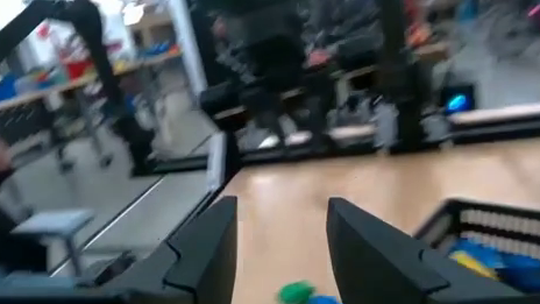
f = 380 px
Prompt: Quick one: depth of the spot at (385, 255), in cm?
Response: 7.2 centimetres

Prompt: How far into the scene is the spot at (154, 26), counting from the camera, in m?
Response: 4.194 metres

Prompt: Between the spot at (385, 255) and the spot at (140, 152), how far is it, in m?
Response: 0.865 metres

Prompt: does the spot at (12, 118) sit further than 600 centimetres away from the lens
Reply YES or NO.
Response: NO

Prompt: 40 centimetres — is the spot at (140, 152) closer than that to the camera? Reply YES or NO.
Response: NO

